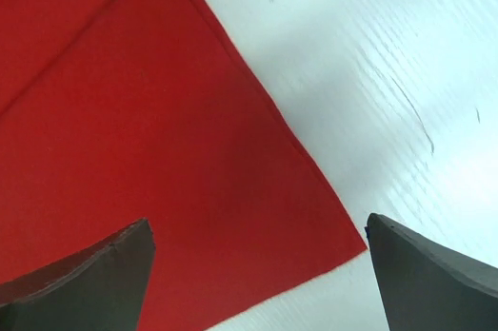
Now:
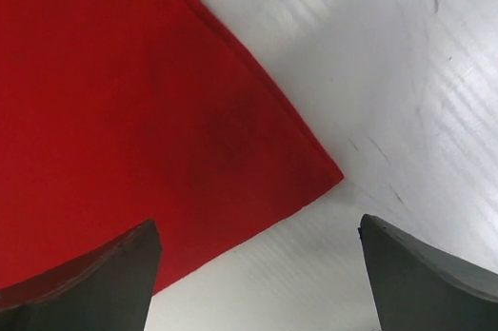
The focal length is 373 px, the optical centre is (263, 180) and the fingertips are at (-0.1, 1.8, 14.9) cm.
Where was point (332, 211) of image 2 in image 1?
[359, 275]
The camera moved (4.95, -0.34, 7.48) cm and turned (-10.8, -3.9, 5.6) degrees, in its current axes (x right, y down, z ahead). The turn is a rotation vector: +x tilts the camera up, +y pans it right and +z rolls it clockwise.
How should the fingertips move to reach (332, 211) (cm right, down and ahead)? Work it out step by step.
Same point in image 1: (359, 275)
Lens distortion: small
With the camera's turn undone = (359, 275) rotated by (10.8, 3.9, -5.6) degrees = (389, 193)
Disparity in x = 389 − 332 = 57 px
Pixels from centre = 389 − 263 = 126 px
Depth = (focal length × move right − pixels from centre × move ahead) ÷ disparity = (373 × 4.95 − 126 × 7.48) ÷ 57 = (1846.35 − 942.48) ÷ 57 = 903.87 ÷ 57 = 15.9 cm
Right of the camera = (x − centre x) × depth ÷ focal length = (332 − 263) × 15.9 ÷ 373 = 2.9 cm
Down from the camera = (y − centre y) × depth ÷ focal length = (211 − 180) × 15.9 ÷ 373 = 1.3 cm
Offset = (right, down, depth) − fingertips = (2.9, 1.3, 15.9) − (-0.1, 1.8, 14.9) = (3.0, -0.5, 1.0) cm
Is that point where the fingertips would close? maybe
